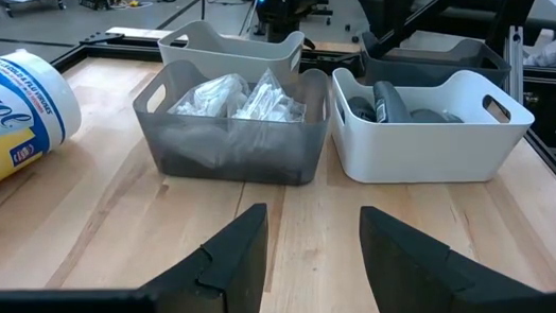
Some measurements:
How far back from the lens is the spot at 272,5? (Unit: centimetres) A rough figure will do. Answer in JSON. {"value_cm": 54}
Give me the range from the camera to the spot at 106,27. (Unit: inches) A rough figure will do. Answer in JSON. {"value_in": 127}
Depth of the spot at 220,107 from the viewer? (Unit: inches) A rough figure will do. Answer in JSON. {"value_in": 15}
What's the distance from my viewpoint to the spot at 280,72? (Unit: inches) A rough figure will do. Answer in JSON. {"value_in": 18}
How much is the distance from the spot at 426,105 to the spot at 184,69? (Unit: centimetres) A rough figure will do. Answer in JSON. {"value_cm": 32}
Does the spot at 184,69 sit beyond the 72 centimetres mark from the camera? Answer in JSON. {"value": false}
